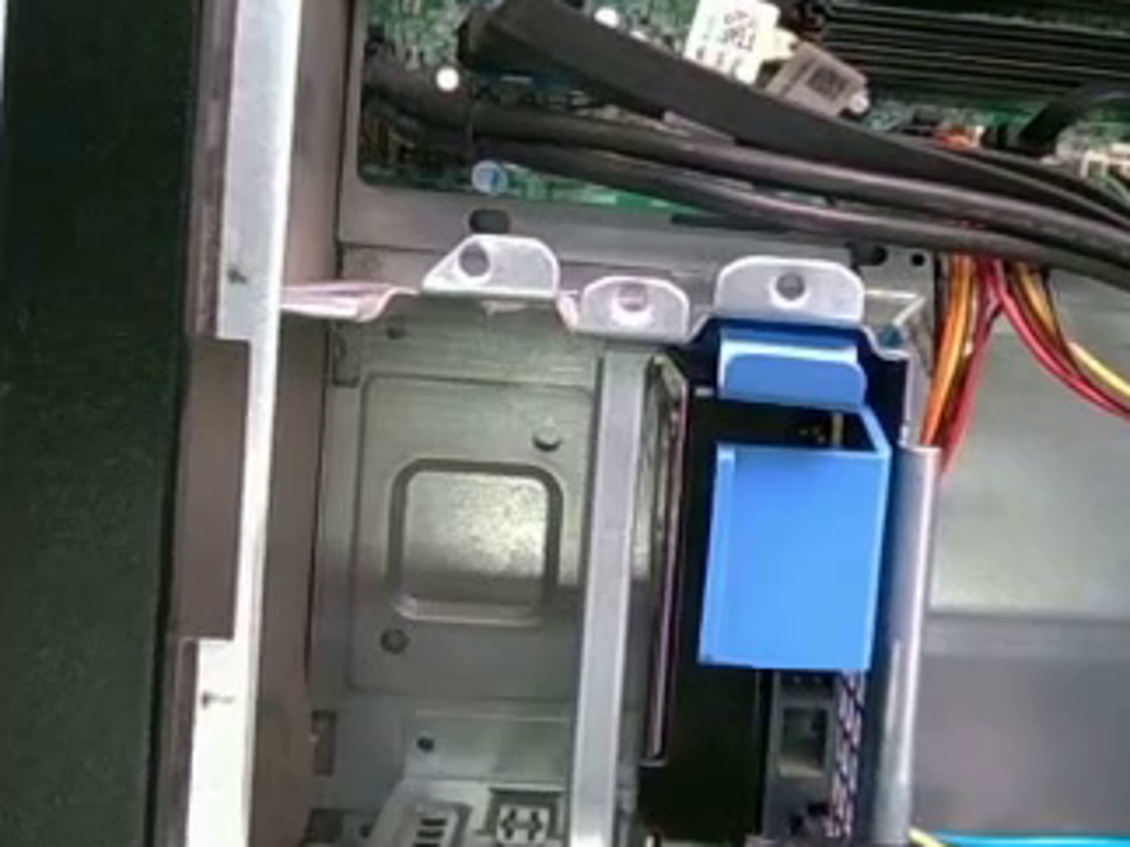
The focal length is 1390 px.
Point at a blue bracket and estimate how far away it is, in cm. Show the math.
Pixel: (795, 544)
Edges: (788, 666), (810, 331)
Span in pixels = sqrt((810 - 788)**2 + (666 - 331)**2) = 336 px
Physical span ~ 3.9 cm
Distance = focal length * physical span / span in pixels = 1390 * 3.9 / 336 = 16.1 cm
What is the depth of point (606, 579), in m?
0.164
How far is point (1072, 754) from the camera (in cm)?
33.2
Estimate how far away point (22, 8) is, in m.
0.135
